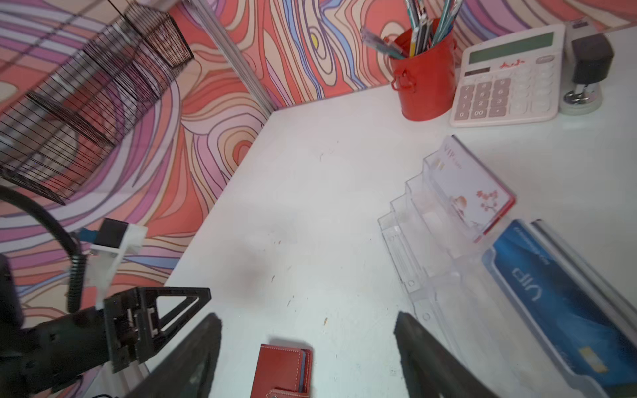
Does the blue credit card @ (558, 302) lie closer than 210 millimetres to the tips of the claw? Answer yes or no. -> Yes
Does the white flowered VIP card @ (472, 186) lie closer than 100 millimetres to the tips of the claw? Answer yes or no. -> No
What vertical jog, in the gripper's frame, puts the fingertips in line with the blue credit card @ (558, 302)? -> Down: 27 millimetres
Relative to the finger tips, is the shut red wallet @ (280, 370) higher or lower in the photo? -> Lower
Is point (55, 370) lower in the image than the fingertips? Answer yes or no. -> Yes
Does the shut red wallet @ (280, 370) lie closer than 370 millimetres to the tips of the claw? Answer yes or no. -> Yes
